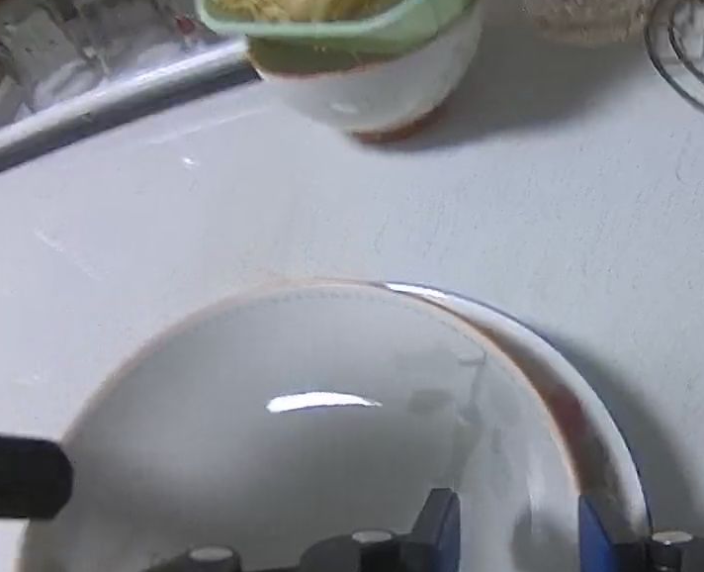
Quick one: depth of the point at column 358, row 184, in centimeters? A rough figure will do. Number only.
35

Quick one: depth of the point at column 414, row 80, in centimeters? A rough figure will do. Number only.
30

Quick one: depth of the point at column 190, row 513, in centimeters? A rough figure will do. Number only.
25

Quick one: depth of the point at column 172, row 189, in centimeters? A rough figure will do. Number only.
40

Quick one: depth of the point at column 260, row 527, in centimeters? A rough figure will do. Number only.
24

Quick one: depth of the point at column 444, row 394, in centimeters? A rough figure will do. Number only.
22

